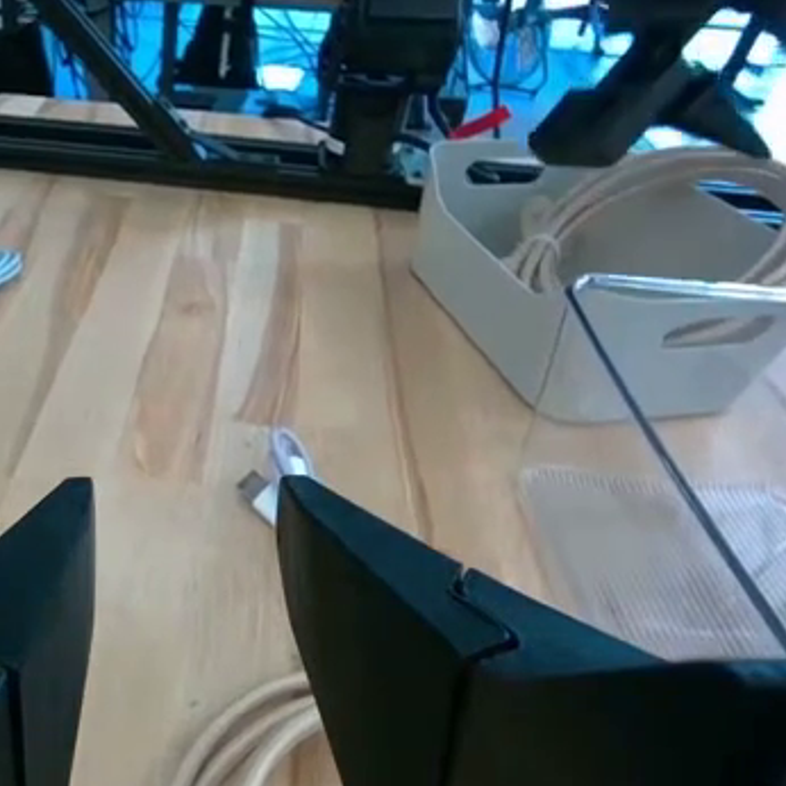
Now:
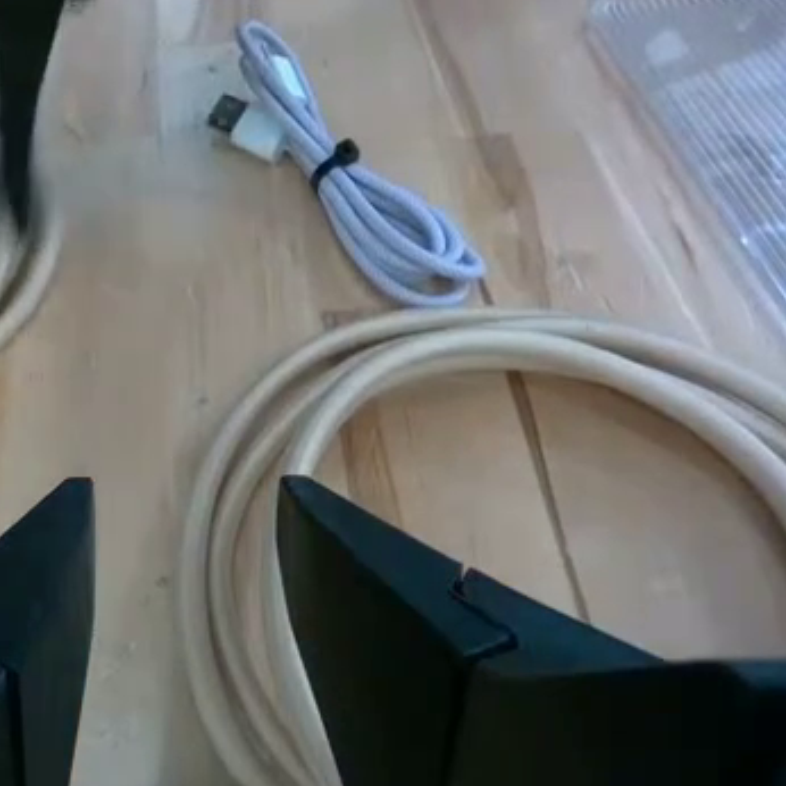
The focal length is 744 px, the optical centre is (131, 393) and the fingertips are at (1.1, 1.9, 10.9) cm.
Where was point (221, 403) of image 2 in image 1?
[209, 708]
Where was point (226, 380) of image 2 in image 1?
[215, 691]
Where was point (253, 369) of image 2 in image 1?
[237, 686]
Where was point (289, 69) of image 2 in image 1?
[302, 468]
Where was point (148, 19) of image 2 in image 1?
[210, 392]
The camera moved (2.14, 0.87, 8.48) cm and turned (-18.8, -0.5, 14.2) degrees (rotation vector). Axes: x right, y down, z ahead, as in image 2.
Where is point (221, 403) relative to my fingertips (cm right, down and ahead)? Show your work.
Same point in image 1: (209, 708)
Lens distortion: small, but there's too little parallax to triangulate reliably
Estimated depth ≈ 19.4 cm
Right of the camera = (x - centre x) * depth / focal length = (221 - 131) * 19.4 / 744 = 2.3 cm
Down from the camera = (y - centre y) * depth / focal length = (403 - 393) * 19.4 / 744 = 0.3 cm
Offset = (right, down, depth) - fingertips = (2.3, 0.3, 19.4) - (1.1, 1.9, 10.9) = (1.2, -1.6, 8.5) cm
Between the fingers? no
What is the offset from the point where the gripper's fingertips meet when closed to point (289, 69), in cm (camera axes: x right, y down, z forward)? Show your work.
Same point in image 1: (302, 468)
Lens distortion: small
With the camera's turn undone = (302, 468) rotated by (18.8, 0.5, -14.2) degrees = (297, 176)
Disparity in y = 176 - 69 = 107 px
Pixels from centre = 176 - 393 = -217 px
Depth = (focal length * move down - pixels from centre * move ahead) / disparity = (744 * 0.87 - (-217) * 8.48) / 107 = (647.28 - (-1840.16)) / 107 = 2487.44 / 107 = 23.2 cm
Right of the camera = (x - centre x) * depth / focal length = (289 - 131) * 23.2 / 744 = 4.9 cm
Down from the camera = (y - centre y) * depth / focal length = (69 - 393) * 23.2 / 744 = -10.1 cm
Offset = (right, down, depth) - fingertips = (4.9, -10.1, 23.2) - (1.1, 1.9, 10.9) = (3.8, -12.0, 12.3) cm
Between the fingers? no
